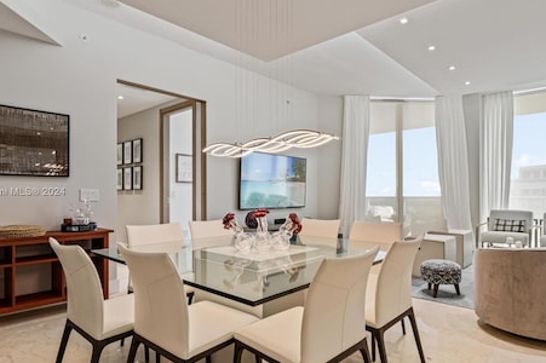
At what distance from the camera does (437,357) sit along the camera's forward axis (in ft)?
7.70

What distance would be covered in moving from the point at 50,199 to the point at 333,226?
2.82m

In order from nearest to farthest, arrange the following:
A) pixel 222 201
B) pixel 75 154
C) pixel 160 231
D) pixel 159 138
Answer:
pixel 160 231, pixel 75 154, pixel 222 201, pixel 159 138

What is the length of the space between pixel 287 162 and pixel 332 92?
1651 millimetres

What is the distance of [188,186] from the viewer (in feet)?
20.2

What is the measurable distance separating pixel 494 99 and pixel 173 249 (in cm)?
610

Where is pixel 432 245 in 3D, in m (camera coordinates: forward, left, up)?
(4.36, -2.08, -0.83)

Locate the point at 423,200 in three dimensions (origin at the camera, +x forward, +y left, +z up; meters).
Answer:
(6.49, -2.90, -0.36)

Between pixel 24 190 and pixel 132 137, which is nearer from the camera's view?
pixel 24 190

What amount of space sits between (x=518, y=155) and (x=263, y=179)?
15.1 ft

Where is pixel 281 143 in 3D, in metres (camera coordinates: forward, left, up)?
(3.33, -0.09, 0.36)

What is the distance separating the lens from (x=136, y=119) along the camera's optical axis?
6.72 meters

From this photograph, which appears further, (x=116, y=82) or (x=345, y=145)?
(x=345, y=145)

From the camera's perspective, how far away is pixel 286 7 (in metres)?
2.85

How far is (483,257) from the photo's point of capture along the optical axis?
108 inches

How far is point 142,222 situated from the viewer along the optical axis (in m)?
6.43

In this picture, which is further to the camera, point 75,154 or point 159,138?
point 159,138

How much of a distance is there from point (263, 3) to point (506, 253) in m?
2.73

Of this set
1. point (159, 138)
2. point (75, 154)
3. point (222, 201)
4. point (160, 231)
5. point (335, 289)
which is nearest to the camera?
point (335, 289)

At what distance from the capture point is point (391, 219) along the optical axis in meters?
6.67

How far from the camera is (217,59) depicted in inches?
200

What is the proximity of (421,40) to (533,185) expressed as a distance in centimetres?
391

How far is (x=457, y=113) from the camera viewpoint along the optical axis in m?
6.14
